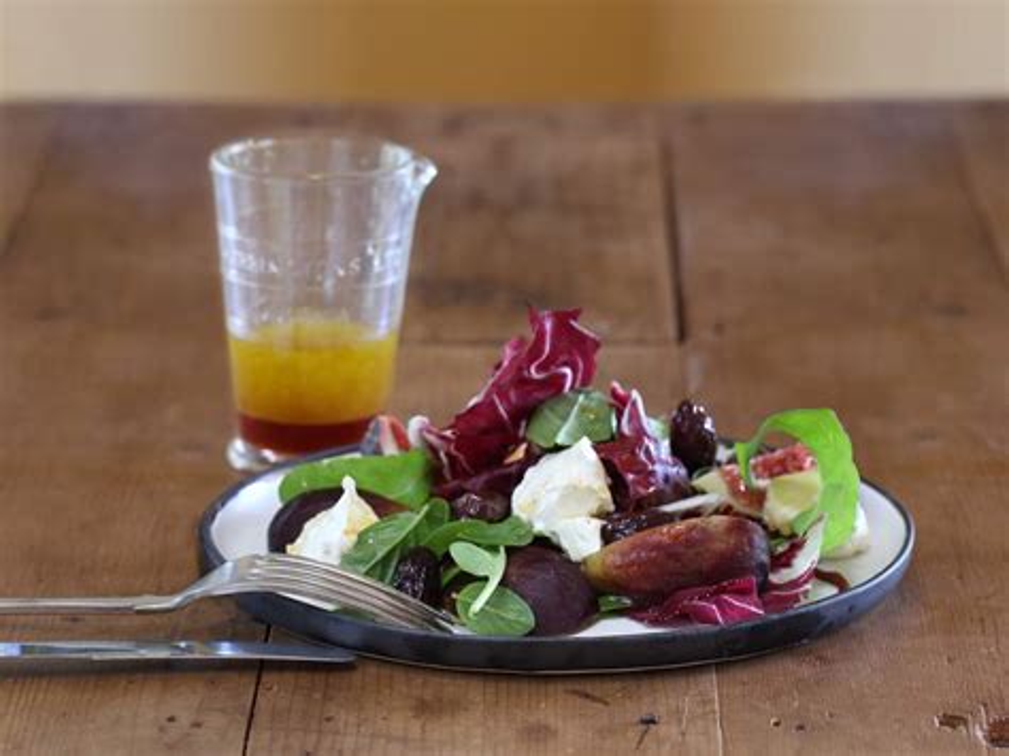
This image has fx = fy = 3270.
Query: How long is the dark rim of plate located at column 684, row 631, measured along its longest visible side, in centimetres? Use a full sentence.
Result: The longest side of the dark rim of plate located at column 684, row 631 is approximately 22.6 cm.
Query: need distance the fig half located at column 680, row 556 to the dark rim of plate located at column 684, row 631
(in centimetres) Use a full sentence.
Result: The real-world distance between the fig half located at column 680, row 556 and the dark rim of plate located at column 684, row 631 is approximately 2.9 cm.
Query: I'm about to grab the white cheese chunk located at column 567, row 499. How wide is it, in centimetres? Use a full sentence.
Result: The white cheese chunk located at column 567, row 499 has a width of 3.2 cm.
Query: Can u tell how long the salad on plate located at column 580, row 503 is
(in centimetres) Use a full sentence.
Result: The span of the salad on plate located at column 580, row 503 along its longest direction is 18.7 cm.
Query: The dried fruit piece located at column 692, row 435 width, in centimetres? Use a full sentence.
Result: A grasp on the dried fruit piece located at column 692, row 435 requires a jaw opening of about 1.5 cm.
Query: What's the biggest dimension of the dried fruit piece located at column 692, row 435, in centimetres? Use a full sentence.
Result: Along its longest axis, the dried fruit piece located at column 692, row 435 measures 2.4 cm.
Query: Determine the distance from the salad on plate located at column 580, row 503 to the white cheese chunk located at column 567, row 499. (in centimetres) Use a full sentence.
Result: The white cheese chunk located at column 567, row 499 lies at a distance from the salad on plate located at column 580, row 503 of about 0.5 cm.
